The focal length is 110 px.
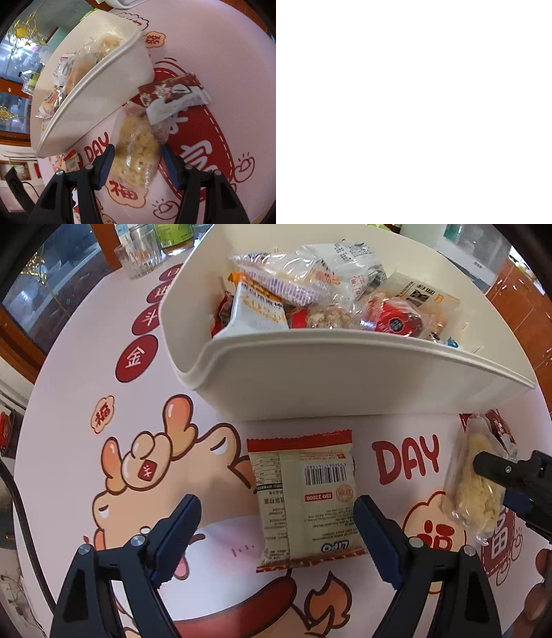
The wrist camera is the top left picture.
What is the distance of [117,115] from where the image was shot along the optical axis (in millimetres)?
162

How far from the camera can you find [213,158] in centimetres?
10.1

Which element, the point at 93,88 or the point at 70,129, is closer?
the point at 93,88

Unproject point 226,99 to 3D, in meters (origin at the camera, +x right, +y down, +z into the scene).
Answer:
(0.117, -0.026, 0.103)

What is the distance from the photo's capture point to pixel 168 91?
0.110 meters

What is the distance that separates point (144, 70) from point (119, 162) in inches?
4.39

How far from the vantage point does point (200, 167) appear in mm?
106

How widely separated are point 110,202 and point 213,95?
24.4 cm

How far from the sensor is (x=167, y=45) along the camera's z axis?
0.146 metres

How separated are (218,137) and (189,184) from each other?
83 millimetres

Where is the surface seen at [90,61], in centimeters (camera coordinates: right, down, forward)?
(-8.4, -10.0, 15.0)

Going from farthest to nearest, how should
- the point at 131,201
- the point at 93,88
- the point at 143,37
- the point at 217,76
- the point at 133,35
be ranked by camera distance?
the point at 143,37, the point at 131,201, the point at 217,76, the point at 93,88, the point at 133,35

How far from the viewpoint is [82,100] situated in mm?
97

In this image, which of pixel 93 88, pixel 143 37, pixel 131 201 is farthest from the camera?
pixel 143 37

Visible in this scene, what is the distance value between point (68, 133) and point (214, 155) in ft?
0.696

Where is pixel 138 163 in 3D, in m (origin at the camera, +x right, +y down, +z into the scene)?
(0.001, 0.051, 0.114)

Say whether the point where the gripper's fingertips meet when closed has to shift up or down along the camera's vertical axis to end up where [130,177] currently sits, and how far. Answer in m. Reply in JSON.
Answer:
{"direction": "down", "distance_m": 0.035}

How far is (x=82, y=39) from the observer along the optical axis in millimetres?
193

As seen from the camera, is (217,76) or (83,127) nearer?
(217,76)

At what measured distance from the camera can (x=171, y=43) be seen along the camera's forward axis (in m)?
0.143

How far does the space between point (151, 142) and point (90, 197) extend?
8.7cm

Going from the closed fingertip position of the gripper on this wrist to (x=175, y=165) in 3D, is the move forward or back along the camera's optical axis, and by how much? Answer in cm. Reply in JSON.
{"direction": "back", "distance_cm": 5.0}

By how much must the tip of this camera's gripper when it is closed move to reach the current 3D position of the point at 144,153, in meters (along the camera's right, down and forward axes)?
(0.005, 0.004, -0.013)

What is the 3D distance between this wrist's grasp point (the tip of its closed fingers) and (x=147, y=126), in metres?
0.030

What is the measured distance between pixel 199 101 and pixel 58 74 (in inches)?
11.51

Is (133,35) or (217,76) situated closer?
(133,35)

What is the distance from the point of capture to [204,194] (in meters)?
0.094
